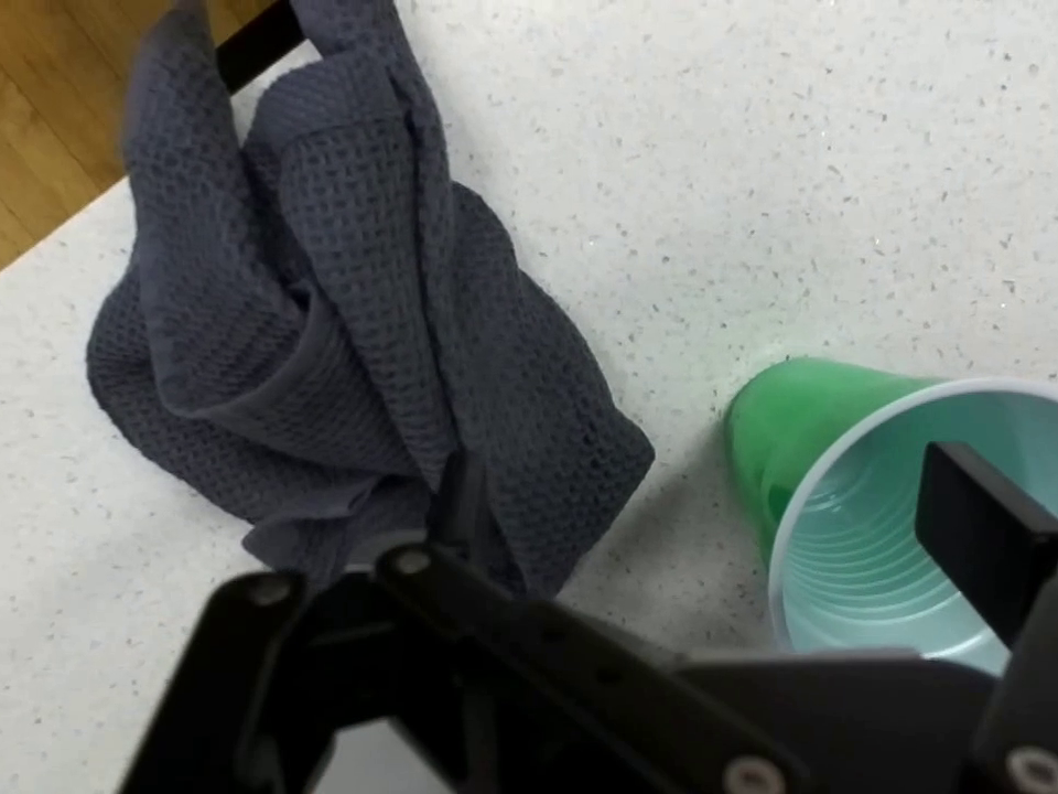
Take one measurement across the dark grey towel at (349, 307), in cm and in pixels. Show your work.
Physical size ≈ 14.5 cm
Endpoints: (125, 438), (500, 220)
Size in the image = √((500 − 125)² + (438 − 220)²) = 434 px
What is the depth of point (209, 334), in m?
0.234
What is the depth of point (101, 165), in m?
1.089
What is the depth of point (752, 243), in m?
0.283
